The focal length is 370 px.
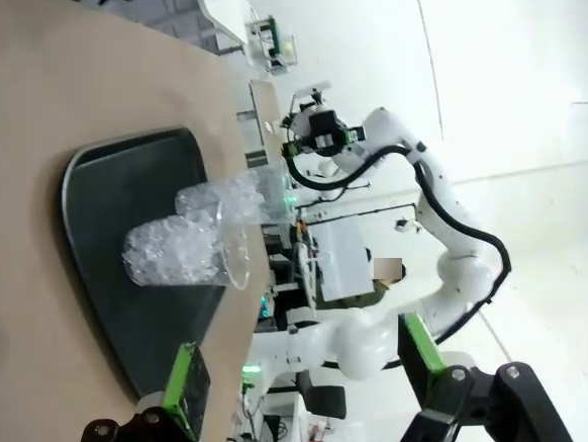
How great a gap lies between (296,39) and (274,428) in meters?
3.518

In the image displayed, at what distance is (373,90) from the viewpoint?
342.4 cm

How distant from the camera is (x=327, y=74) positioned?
133.38 inches

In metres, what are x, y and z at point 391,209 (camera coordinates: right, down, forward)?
(0.916, -0.105, 3.358)

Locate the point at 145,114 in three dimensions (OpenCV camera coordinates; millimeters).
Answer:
(-182, -131, 414)

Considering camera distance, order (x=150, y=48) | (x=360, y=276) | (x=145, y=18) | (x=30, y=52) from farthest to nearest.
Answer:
(x=360, y=276) > (x=145, y=18) > (x=150, y=48) > (x=30, y=52)

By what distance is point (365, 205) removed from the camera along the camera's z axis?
3.726 metres

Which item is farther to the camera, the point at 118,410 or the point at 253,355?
the point at 253,355

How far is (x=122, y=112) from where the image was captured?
35.8 centimetres

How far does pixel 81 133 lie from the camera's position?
11.17 inches

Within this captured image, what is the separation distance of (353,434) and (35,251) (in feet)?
3.996

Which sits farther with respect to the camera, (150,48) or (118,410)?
(150,48)

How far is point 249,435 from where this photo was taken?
88.0 cm

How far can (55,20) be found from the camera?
0.792ft

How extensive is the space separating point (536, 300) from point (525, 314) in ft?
0.913

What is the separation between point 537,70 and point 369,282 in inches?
121.96

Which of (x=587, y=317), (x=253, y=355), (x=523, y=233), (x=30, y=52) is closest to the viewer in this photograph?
(x=30, y=52)

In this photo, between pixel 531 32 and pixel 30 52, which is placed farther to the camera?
pixel 531 32

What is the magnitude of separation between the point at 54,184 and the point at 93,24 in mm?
189

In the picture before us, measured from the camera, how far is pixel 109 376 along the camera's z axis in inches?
10.52

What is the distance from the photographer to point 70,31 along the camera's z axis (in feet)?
0.871

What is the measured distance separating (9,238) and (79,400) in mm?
131

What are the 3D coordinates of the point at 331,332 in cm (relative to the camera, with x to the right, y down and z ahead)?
(9.8, 28.6, 91.1)
